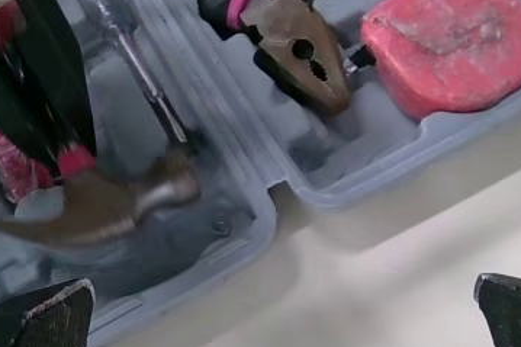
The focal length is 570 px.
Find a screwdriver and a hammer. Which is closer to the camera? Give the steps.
Screwdriver: pixel (118, 31), depth ≈ 23.4 cm
Hammer: pixel (96, 201), depth ≈ 18.9 cm
Depths: 18.9 < 23.4
Answer: hammer
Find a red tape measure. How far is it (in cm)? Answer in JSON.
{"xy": [452, 31], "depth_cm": 20.3}
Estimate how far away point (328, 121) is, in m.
0.212
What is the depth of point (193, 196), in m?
0.192
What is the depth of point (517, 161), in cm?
20.2
